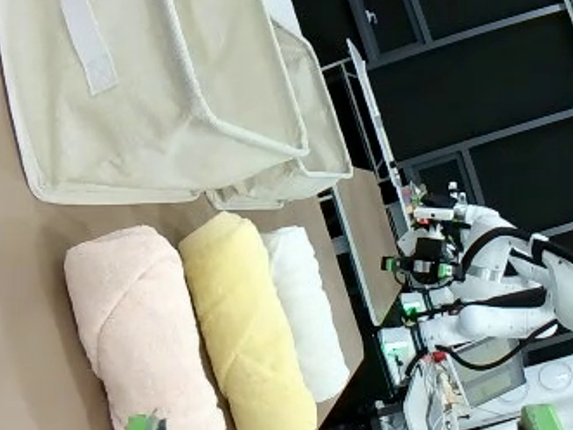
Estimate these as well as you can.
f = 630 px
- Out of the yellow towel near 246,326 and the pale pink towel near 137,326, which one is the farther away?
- The yellow towel
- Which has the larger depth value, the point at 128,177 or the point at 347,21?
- The point at 347,21
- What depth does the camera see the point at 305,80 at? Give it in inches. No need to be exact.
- 37 inches
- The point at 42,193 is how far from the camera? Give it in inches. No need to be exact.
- 16 inches
